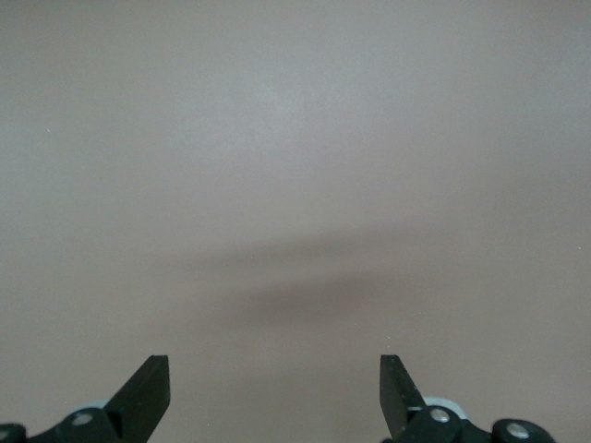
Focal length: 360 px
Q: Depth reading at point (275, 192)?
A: 54.7 cm.
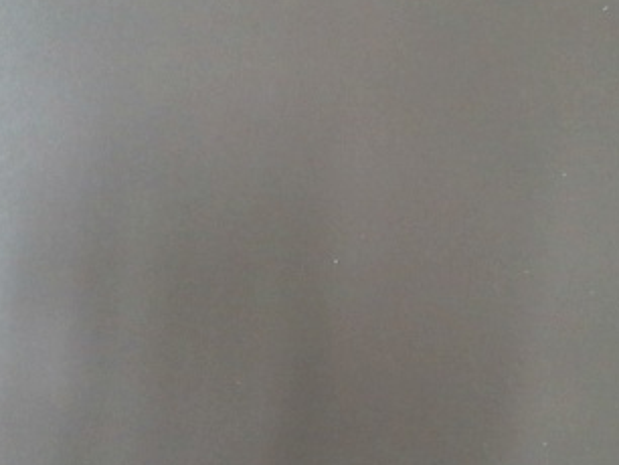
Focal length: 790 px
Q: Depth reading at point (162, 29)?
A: 35.9 cm.
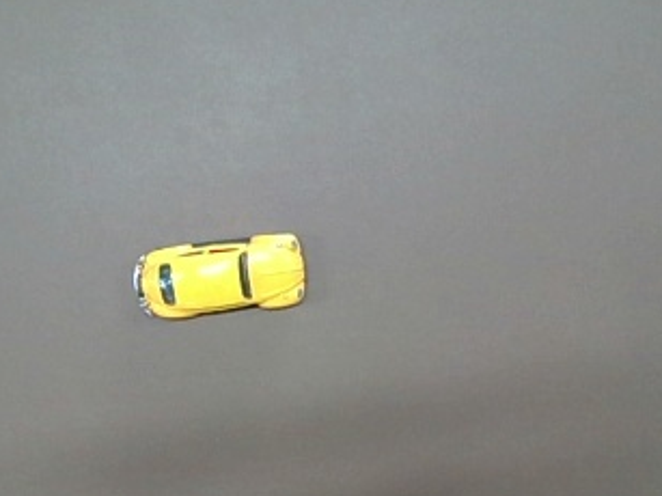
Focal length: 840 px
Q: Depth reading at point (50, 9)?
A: 54.6 cm.
